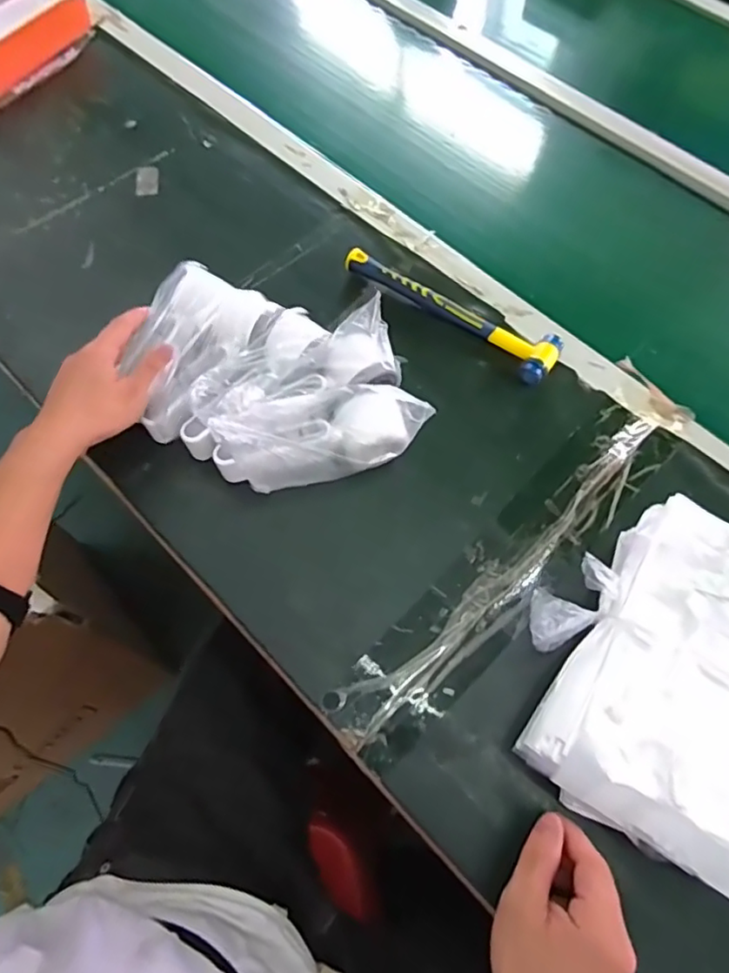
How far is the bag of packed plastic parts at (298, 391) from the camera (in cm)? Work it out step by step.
Opposite edges: (144, 411), (436, 411)
Physical size ≈ 26.3 cm
Size in the image = 436 - 144 = 292 px
Focal length ≈ 590 px
Depth = focal length · physical size / size in the image = 590 · 26.3 / 292 = 53.1 cm
